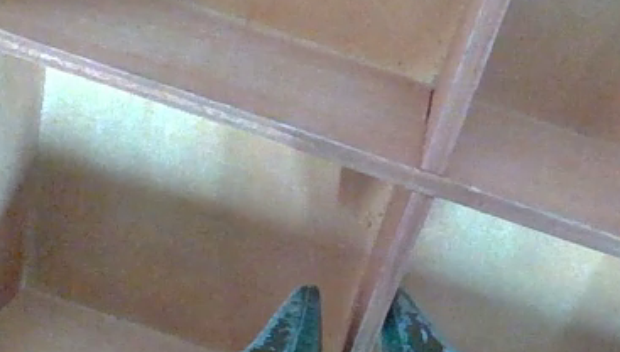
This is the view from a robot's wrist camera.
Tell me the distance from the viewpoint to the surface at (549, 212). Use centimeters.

Around 11.0 centimeters.

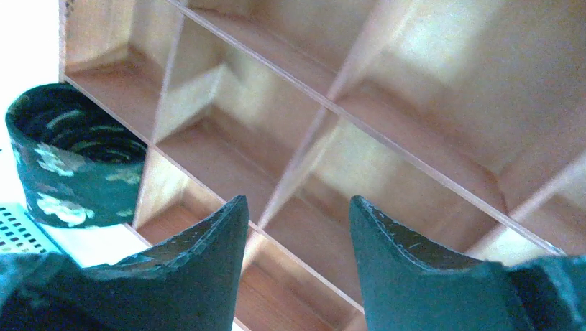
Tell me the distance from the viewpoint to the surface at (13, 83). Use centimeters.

Around 34.2 centimeters.

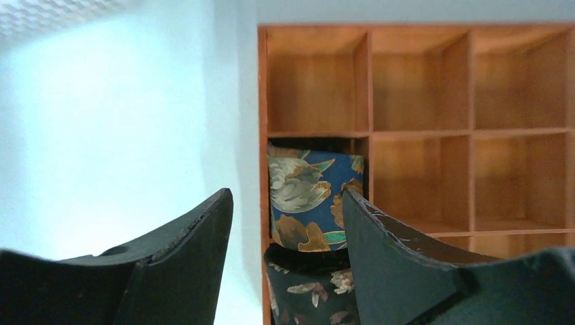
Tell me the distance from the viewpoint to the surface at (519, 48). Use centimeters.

Around 27.6 centimeters.

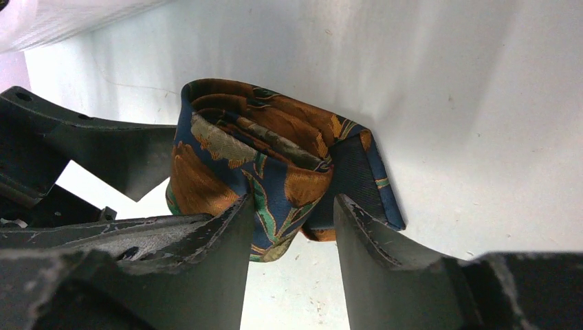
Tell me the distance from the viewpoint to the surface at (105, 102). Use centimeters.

Around 32.5 centimeters.

